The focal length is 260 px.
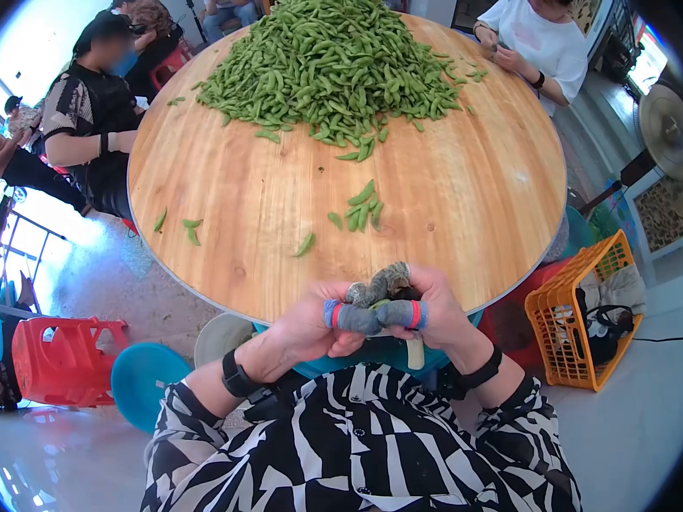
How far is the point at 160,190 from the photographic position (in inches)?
16.50

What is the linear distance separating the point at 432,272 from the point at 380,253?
12.6 centimetres

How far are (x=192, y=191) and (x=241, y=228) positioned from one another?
5.39 inches

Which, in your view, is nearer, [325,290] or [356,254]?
[325,290]

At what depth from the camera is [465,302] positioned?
356 millimetres

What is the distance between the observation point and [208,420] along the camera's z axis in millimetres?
247

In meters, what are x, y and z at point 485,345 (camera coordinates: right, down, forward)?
(0.172, 0.102, 0.262)

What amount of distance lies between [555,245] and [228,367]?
1.00 m

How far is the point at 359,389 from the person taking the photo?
1.033ft

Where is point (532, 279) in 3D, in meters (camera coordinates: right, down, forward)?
(0.611, 0.066, 0.672)

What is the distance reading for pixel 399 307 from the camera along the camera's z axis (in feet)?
0.78

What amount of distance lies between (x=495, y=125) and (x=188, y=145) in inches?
26.37

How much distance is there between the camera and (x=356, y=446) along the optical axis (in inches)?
7.65

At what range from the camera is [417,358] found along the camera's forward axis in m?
0.31

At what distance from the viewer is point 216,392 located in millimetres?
248

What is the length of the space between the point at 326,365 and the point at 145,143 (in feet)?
2.14

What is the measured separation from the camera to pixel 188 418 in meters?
0.23

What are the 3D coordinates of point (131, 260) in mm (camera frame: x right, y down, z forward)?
(-1186, 13, 1135)

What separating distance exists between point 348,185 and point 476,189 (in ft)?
0.75

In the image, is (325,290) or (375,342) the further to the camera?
(375,342)
